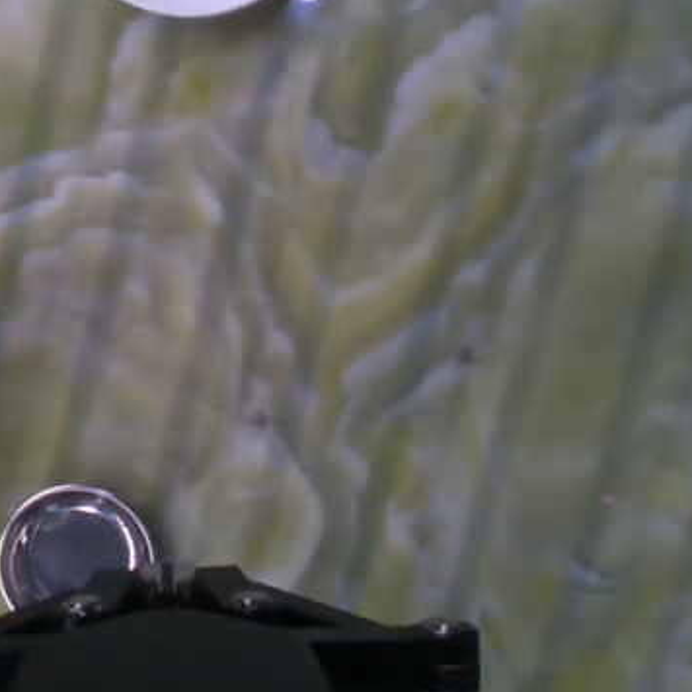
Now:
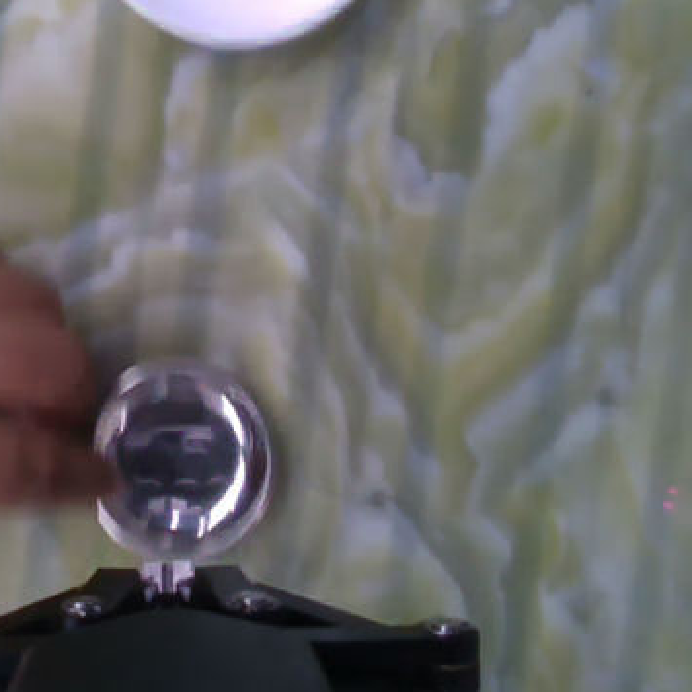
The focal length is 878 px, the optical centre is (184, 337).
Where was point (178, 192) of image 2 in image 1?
[117, 138]
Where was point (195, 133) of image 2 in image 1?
[137, 88]
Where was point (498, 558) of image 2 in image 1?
[356, 480]
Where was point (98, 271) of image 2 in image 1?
[40, 199]
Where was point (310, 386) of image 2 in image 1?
[215, 322]
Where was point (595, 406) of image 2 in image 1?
[455, 362]
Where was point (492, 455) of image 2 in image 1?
[363, 396]
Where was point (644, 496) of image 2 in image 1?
[488, 444]
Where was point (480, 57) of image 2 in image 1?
[393, 47]
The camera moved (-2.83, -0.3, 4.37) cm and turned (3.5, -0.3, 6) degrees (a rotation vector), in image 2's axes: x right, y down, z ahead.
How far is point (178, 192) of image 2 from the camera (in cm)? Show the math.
Same point in image 1: (117, 138)
Lens distortion: small
Without the rotation = (117, 138) rotated by (-3.5, 0.3, -6) degrees = (105, 201)
Parallax in x = 105 - 178 = -73 px
Pixels from centre = 105 - 184 = -79 px
Depth = (focal length * move right - pixels from centre * move ahead) / parallax = (878 * (-2.83) - (-79) * 4.37) / (-73) = (-2484.74 - (-345.23)) / (-73) = -2139.51 / (-73) = 29.3 cm
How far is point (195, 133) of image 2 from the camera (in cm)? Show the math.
Same point in image 1: (137, 88)
Lens distortion: small
Without the rotation = (137, 88) rotated by (-3.5, 0.3, -6) degrees = (120, 151)
Parallax in x = 120 - 195 = -75 px
Pixels from centre = 120 - 184 = -64 px
Depth = (focal length * move right - pixels from centre * move ahead) / parallax = (878 * (-2.83) - (-64) * 4.37) / (-75) = (-2484.74 - (-279.68)) / (-75) = -2205.06 / (-75) = 29.4 cm
